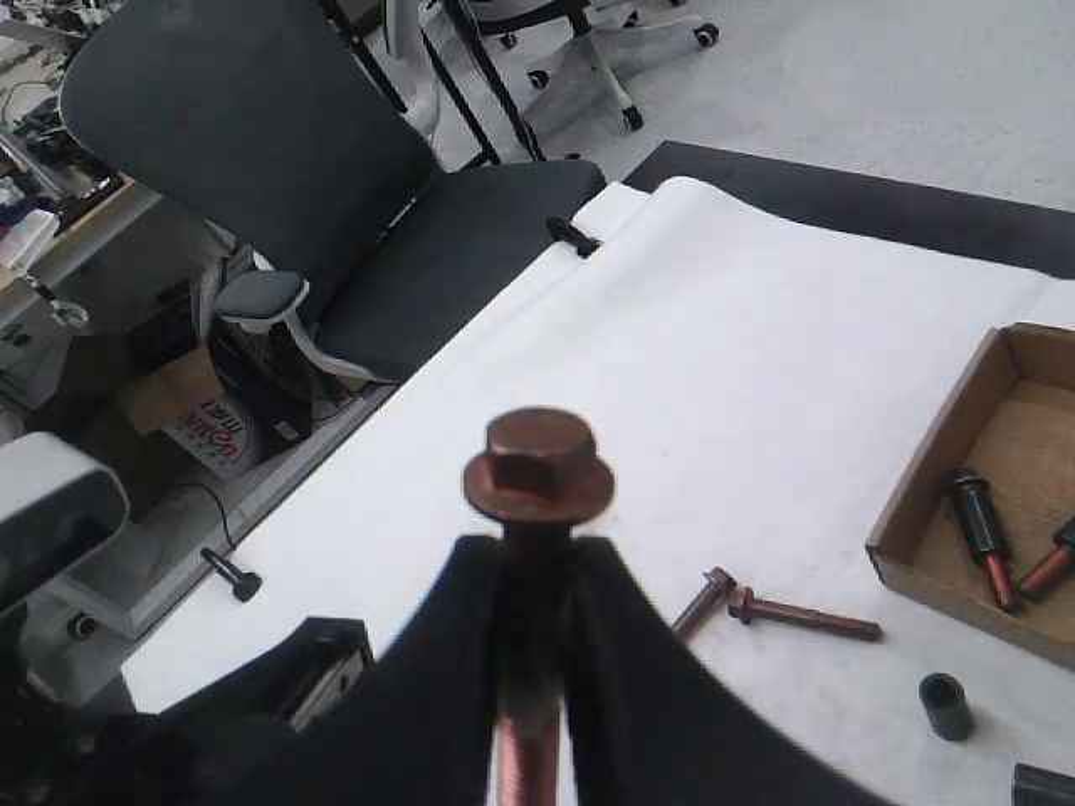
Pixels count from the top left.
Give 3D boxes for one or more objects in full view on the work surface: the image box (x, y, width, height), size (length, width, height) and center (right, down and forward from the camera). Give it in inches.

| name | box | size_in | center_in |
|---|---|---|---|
| black plastic part | [919, 673, 55, 69] | [0.7, 0.7, 1.4] | [7.0, 5.3, 14.4] |

